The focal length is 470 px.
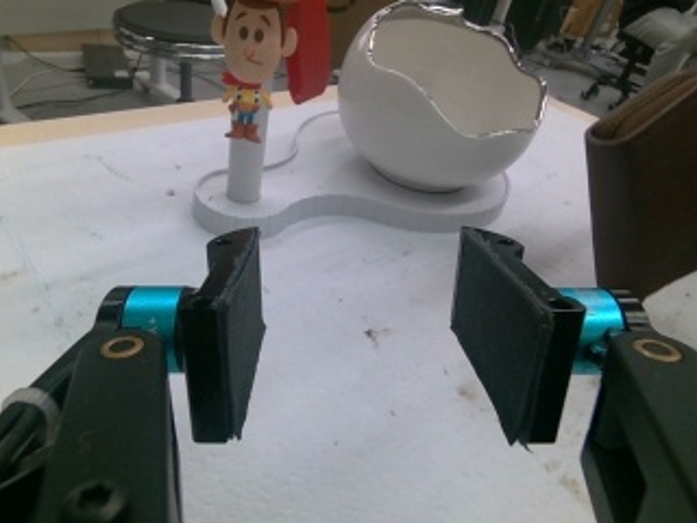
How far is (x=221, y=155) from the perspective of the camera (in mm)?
339

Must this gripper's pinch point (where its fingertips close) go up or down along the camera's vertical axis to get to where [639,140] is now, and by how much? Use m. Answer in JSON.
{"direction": "up", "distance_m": 0.061}

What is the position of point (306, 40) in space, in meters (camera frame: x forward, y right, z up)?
(0.231, -0.021, 0.109)

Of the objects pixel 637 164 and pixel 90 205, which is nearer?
pixel 637 164

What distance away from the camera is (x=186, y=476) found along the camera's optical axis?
160mm

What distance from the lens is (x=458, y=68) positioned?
0.357 meters

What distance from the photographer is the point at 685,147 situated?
22.9 cm

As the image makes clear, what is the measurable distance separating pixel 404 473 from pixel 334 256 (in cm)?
13.0

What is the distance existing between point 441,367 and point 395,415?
39 mm

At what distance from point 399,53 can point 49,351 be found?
0.288 meters

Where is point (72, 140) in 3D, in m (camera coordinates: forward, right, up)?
(0.314, -0.191, 0.084)

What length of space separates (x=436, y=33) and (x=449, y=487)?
0.949 feet

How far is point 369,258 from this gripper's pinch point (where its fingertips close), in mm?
167

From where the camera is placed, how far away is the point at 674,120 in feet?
0.724

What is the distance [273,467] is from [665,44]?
10.518 ft

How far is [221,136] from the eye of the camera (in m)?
0.364

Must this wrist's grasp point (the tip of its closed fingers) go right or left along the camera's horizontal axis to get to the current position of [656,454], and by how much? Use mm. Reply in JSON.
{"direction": "right", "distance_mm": 33}

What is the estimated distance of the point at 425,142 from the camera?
0.929ft

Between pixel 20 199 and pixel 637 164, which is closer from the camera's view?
pixel 637 164

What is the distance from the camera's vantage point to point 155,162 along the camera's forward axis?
31.5cm

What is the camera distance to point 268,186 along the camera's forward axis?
11.68 inches

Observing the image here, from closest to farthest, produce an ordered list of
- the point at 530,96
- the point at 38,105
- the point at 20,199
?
the point at 20,199, the point at 530,96, the point at 38,105

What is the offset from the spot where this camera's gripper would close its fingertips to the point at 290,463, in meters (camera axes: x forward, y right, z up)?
(0.059, -0.024, -0.067)

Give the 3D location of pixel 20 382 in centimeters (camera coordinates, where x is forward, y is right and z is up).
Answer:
(17.1, -12.5, -4.6)

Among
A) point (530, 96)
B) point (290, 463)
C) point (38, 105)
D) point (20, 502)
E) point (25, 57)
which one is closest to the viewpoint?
point (20, 502)

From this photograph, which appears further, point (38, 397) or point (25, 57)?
point (25, 57)

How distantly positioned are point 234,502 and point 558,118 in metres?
0.563
